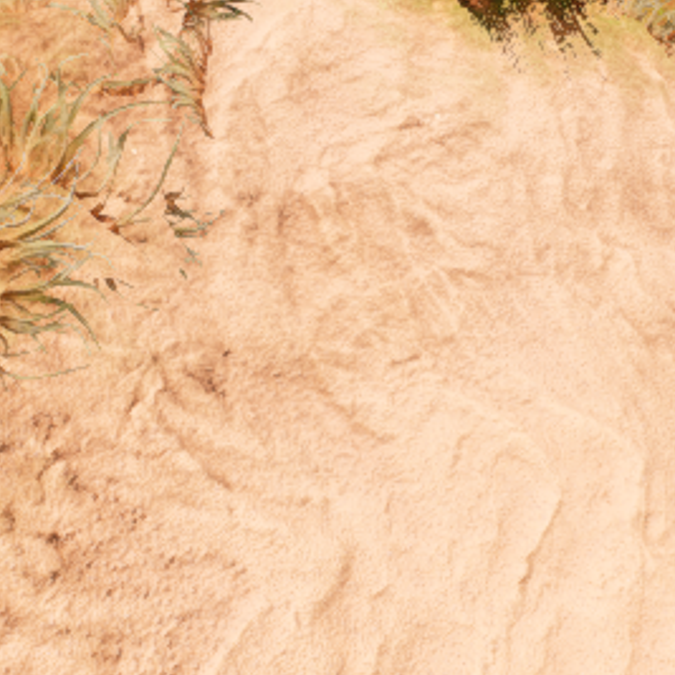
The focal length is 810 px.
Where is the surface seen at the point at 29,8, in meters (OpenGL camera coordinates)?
(-0.61, 0.66, -1.60)

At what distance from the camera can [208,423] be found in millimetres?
1444

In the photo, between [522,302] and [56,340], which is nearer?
[56,340]

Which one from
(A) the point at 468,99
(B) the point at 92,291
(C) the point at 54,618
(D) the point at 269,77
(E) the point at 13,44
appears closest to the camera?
(C) the point at 54,618

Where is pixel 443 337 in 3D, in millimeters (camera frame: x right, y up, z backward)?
(225, 10, -1670)

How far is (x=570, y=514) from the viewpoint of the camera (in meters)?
1.63

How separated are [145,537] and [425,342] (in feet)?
2.09

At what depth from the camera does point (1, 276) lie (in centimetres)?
141

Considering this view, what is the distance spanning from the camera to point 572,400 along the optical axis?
1730 mm

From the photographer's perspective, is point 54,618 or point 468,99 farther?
point 468,99

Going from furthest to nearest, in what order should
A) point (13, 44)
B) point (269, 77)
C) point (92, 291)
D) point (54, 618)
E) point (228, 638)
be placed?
1. point (269, 77)
2. point (13, 44)
3. point (92, 291)
4. point (228, 638)
5. point (54, 618)

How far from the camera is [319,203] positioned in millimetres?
1666

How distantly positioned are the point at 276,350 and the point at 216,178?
0.37m

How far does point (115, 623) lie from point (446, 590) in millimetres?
556

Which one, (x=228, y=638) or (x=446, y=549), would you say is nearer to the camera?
(x=228, y=638)

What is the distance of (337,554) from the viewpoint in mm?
1437

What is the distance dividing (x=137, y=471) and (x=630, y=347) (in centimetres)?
109

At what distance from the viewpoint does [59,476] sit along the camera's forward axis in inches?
52.7

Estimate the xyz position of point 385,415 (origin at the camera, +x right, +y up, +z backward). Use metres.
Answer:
(0.10, -0.14, -1.55)

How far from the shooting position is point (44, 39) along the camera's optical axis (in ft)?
5.20

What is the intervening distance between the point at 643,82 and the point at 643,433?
41.1 inches

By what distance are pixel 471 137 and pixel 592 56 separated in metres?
0.56

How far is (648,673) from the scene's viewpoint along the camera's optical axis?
5.16 feet
